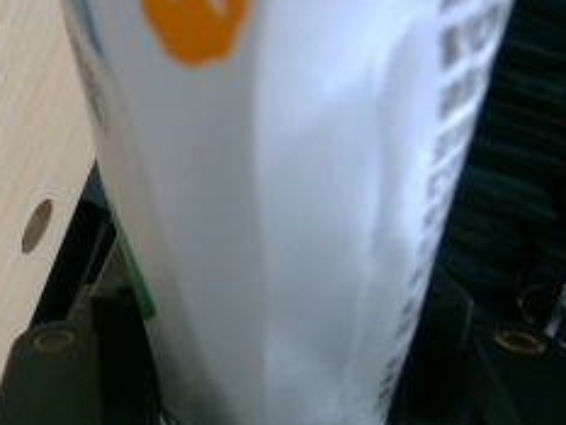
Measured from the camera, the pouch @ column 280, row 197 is 0.053 m away.
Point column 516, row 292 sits 1.925 m from the camera.
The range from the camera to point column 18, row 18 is 0.268 m.
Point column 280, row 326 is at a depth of 0.062 m.
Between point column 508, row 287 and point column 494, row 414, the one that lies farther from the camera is point column 508, row 287.
